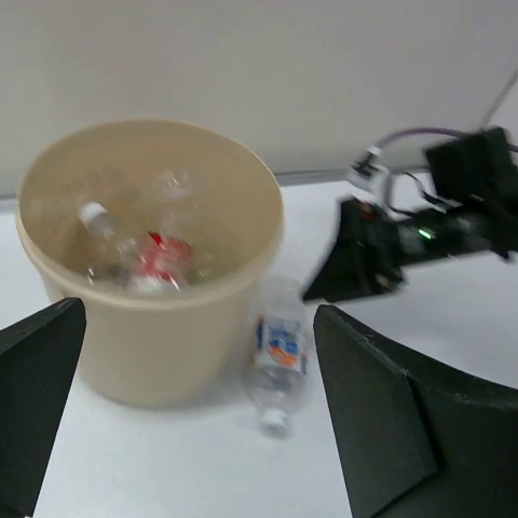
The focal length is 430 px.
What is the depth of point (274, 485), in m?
0.450
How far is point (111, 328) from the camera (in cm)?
32.7
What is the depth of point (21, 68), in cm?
55.8
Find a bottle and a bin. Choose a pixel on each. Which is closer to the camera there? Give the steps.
Bottle: at (275, 375), depth: about 48.1 cm
Bin: at (153, 350), depth: about 35.6 cm
Depths: 35.6 < 48.1
Closer: bin
